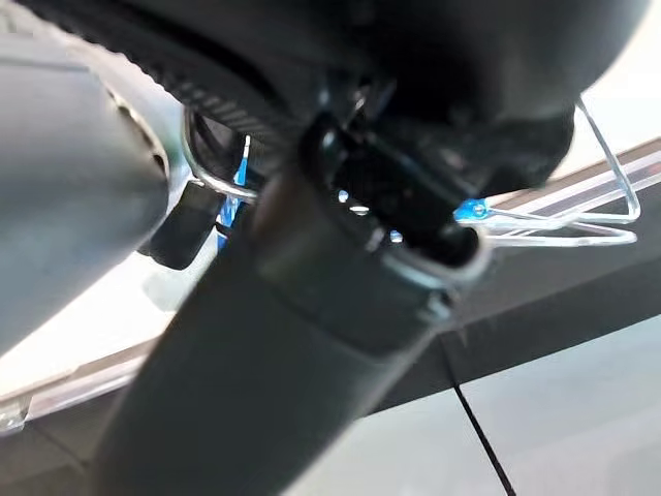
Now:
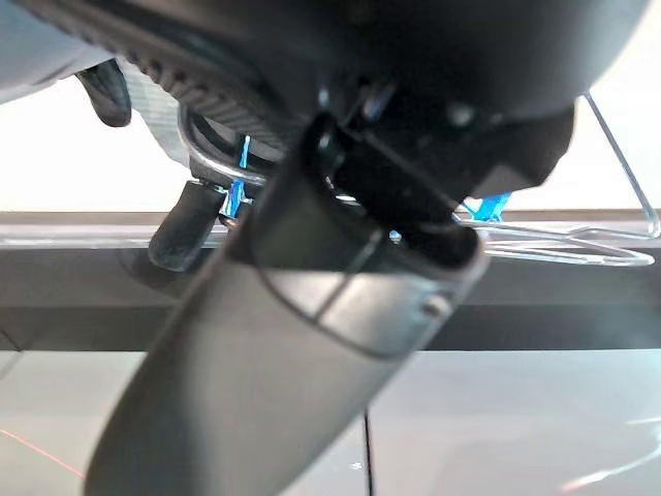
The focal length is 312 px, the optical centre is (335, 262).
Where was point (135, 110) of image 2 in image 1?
hidden
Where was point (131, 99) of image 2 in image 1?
hidden
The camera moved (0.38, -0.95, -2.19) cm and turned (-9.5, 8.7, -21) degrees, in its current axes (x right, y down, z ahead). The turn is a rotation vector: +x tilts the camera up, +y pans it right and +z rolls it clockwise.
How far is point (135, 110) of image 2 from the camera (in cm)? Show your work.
In image 1: hidden, so can't triangulate
Depth by eye ≈ 51.9 cm
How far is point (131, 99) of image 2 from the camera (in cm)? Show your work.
In image 1: hidden, so can't triangulate
Depth by eye ≈ 51.1 cm
